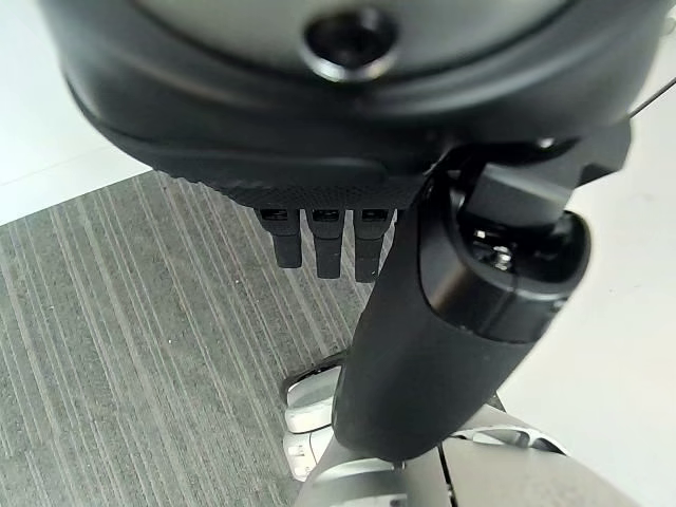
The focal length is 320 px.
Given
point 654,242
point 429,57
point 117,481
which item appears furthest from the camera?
point 117,481

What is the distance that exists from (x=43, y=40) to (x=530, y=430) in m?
0.56

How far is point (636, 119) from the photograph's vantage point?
0.21 meters

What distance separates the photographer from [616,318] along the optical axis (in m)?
0.29

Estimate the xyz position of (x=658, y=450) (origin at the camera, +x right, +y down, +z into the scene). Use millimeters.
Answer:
(289, 175, 297)

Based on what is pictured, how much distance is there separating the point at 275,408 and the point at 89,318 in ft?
1.17

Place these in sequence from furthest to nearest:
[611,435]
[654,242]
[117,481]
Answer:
[117,481] > [611,435] > [654,242]

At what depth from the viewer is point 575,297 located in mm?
319

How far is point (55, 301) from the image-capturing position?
55.1 cm

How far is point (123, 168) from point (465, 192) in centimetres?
69.5

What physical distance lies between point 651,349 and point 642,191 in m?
0.14

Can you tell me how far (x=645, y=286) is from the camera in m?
0.25

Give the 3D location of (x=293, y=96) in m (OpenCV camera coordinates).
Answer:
(-0.010, -0.027, 0.051)

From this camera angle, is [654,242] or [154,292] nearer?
[654,242]

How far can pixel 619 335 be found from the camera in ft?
0.95

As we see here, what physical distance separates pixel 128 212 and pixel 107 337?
22.5cm

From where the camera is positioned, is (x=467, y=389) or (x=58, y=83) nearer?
(x=467, y=389)

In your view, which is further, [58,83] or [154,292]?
[154,292]

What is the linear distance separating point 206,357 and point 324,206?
0.54 meters

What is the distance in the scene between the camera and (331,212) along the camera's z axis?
122 millimetres

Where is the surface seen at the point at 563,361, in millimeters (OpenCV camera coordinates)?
(245, 112, 373)

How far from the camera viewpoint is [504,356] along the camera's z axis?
0.06 meters

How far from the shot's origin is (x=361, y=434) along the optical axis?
0.310ft
